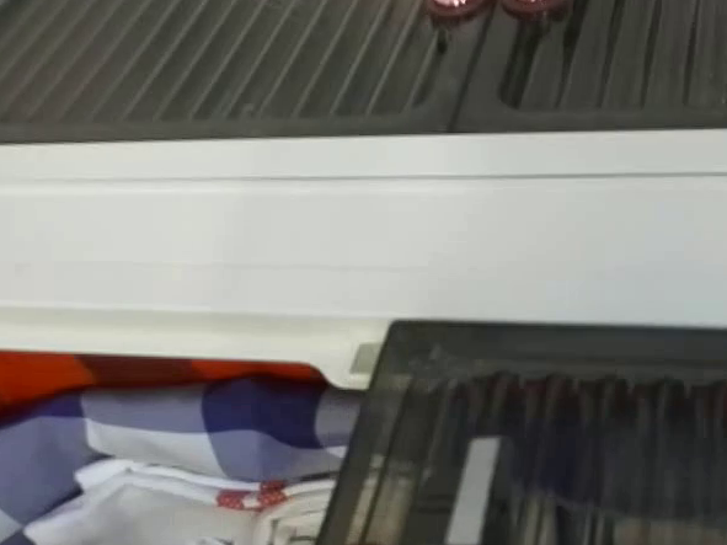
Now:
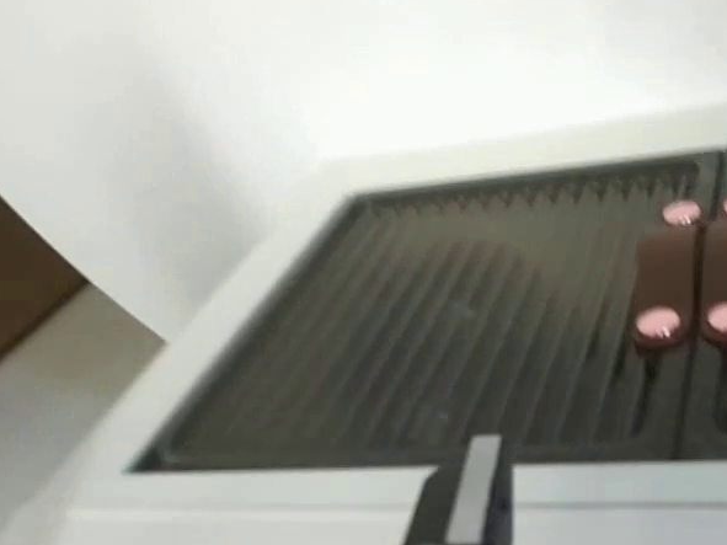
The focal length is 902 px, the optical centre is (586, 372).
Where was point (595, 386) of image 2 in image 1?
[384, 57]
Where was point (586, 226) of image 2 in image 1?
out of view
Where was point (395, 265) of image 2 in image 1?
out of view
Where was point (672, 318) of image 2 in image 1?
out of view
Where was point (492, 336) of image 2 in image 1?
[280, 2]
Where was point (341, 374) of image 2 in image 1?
[108, 40]
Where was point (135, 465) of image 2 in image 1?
out of view
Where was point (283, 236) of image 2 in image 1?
out of view
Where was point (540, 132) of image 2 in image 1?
out of view
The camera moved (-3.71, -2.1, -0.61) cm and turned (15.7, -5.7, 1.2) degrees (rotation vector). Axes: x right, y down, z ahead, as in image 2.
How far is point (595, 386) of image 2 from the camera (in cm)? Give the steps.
Match in image 1: (384, 57)
Lens distortion: small
With the camera's turn undone = (384, 57) rotated by (-15.7, 5.7, -1.2) degrees = (482, 322)
Shift in x = 482 - 595 = -113 px
Pixels from centre = 482 - 586 = -104 px
Depth = (focal length * move right - pixels from centre * move ahead) / shift = (902 * (-3.71) - (-104) * (-0.61)) / (-113) = (-3346.42 - 63.44) / (-113) = -3409.86 / (-113) = 30.2 cm
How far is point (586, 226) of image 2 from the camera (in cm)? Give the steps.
Match in image 1: out of view, so can't triangulate
Depth: about 39.8 cm
